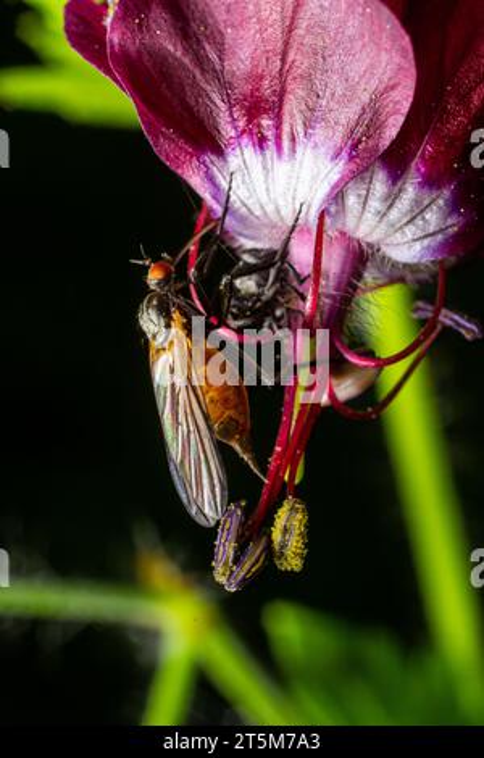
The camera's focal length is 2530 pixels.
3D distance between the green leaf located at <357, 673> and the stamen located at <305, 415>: 2.7 cm.
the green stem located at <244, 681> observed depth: 10.9 cm.
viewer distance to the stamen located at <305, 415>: 8.6 cm.
